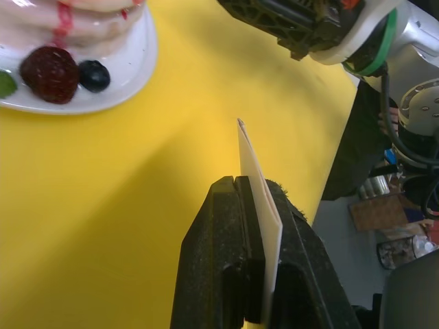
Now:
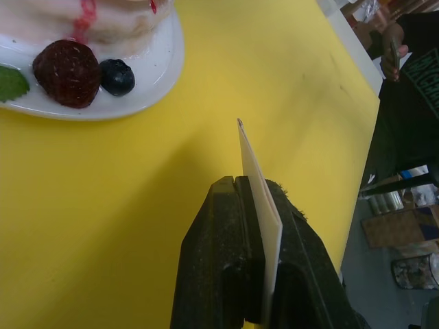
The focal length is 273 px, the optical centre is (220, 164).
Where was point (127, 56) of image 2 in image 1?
[103, 57]
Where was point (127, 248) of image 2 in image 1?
[107, 222]
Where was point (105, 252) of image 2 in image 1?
[88, 225]
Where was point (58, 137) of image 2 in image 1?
[44, 129]
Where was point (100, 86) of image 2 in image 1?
[79, 84]
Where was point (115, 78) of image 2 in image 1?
[92, 77]
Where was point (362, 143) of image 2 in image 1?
[335, 130]
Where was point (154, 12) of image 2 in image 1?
[125, 18]
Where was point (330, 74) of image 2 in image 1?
[306, 64]
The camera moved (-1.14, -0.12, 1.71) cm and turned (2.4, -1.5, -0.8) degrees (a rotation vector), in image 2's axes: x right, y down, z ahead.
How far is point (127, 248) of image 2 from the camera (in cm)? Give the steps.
In image 1: (107, 222)
Lens distortion: small
With the camera's turn undone = (107, 222) rotated by (-2.4, 1.5, 0.8) degrees = (113, 232)
Disparity in y = 232 - 248 = -16 px
Pixels from centre = 232 - 164 = 68 px
Depth = (focal length · move down - pixels from centre · move ahead) / disparity = (273 · (-0.12) - 68 · 1.71) / (-16) = (-32.76 - 116.28) / (-16) = -149.04 / (-16) = 9.3 cm
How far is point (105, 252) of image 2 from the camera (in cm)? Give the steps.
In image 1: (88, 225)
Lens distortion: small
With the camera's turn undone = (88, 225) rotated by (-2.4, 1.5, 0.8) degrees = (95, 234)
Disparity in y = 234 - 252 = -18 px
Pixels from centre = 234 - 164 = 70 px
Depth = (focal length · move down - pixels from centre · move ahead) / disparity = (273 · (-0.12) - 70 · 1.71) / (-18) = (-32.76 - 119.7) / (-18) = -152.46 / (-18) = 8.5 cm
